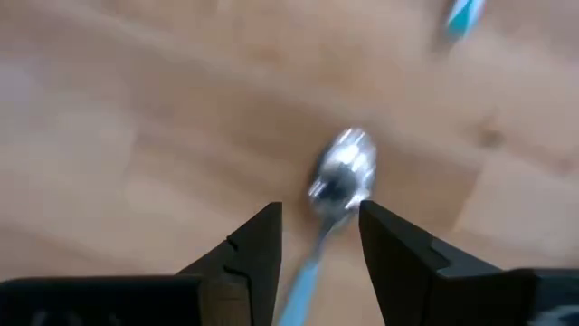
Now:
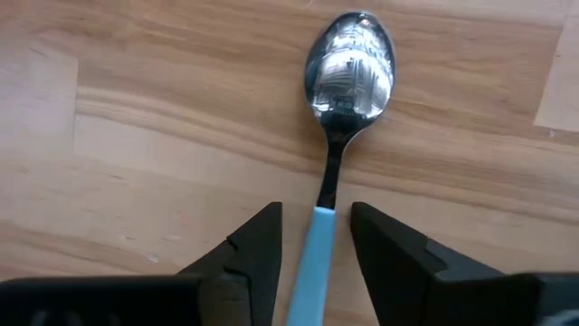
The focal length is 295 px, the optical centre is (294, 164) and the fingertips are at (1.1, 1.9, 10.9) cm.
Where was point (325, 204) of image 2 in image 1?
[312, 259]
